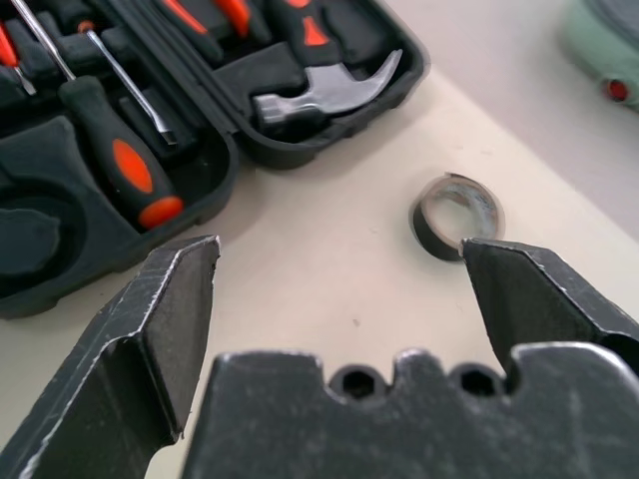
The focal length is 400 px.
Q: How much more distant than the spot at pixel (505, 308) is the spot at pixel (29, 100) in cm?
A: 12cm.
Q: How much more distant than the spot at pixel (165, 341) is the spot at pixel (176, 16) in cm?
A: 17cm.
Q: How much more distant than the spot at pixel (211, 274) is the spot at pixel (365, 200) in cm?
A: 14cm.
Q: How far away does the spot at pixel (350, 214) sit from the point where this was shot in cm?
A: 23cm.
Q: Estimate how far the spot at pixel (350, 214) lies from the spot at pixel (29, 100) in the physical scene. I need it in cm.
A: 18cm.
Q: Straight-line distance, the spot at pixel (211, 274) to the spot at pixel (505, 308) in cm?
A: 7cm.
